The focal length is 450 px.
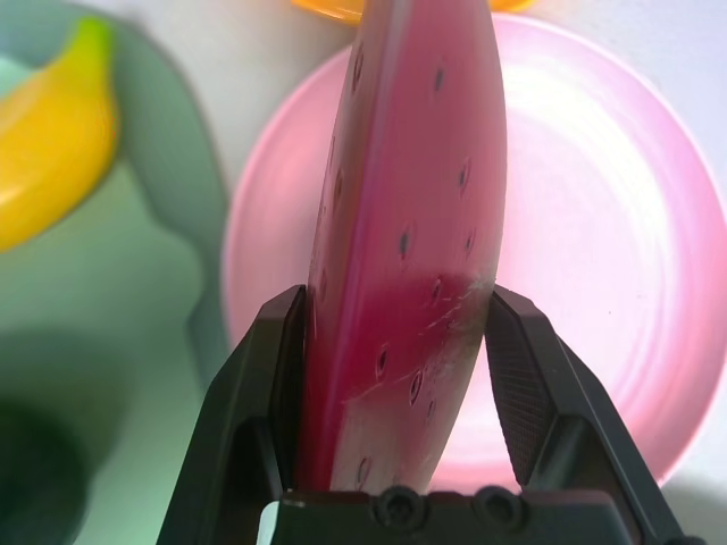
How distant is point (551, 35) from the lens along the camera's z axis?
0.572ft

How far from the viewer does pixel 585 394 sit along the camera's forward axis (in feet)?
0.273

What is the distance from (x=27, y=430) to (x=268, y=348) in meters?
0.126

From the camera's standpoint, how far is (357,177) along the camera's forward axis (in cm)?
7.0

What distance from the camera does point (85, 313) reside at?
0.163 m

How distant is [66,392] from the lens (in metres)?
0.160

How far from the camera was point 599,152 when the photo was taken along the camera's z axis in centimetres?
17.9

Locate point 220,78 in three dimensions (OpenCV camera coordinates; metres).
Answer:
(-0.055, -0.078, 0.179)

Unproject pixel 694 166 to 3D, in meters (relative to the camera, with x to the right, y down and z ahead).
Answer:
(0.133, -0.041, 0.174)

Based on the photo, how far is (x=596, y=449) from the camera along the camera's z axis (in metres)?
0.077

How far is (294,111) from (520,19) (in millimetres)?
96

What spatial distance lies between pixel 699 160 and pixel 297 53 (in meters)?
0.166

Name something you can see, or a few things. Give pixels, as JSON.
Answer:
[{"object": "wedge", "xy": [409, 227]}]

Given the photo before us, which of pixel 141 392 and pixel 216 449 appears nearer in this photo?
pixel 216 449

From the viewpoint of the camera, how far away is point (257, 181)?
0.526ft

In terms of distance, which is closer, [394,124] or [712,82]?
[394,124]

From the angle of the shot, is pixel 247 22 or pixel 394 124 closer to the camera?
pixel 394 124
